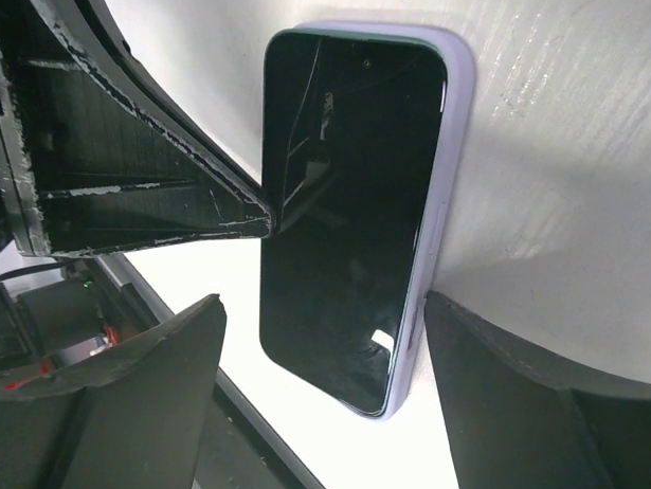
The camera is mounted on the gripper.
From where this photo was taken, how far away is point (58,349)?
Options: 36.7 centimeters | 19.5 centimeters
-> 36.7 centimeters
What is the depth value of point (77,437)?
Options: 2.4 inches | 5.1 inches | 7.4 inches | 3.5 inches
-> 2.4 inches
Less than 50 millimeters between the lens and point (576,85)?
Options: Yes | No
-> No
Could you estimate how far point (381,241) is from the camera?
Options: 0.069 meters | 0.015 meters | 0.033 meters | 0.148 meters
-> 0.148 meters
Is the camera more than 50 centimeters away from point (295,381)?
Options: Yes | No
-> No
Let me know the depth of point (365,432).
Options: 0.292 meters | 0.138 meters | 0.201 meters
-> 0.201 meters
